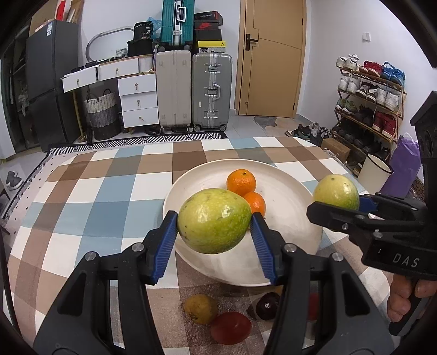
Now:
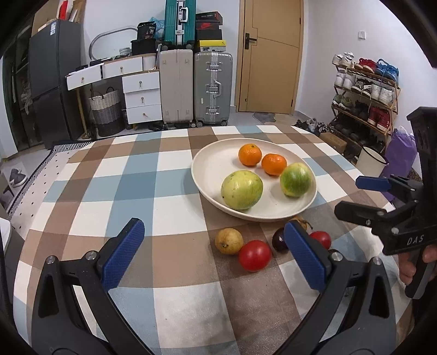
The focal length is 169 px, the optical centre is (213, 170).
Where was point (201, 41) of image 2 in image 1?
[199, 42]
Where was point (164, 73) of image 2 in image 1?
[160, 75]
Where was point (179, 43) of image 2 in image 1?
[176, 43]
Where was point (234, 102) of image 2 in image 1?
[234, 105]
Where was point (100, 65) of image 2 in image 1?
[95, 67]
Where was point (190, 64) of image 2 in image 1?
[188, 66]
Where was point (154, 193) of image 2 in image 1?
[124, 231]
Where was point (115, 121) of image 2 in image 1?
[111, 124]
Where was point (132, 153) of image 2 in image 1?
[108, 174]
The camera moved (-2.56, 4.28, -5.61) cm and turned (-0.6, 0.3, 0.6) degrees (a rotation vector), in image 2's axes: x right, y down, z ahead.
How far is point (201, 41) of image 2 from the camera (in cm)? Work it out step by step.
In image 1: (199, 42)
Lens distortion: too large to triangulate
Depth by eye ≈ 119.9 cm
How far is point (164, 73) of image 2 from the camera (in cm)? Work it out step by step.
In image 1: (160, 75)
Lens distortion: too large to triangulate
Depth by eye ≈ 122.9 cm
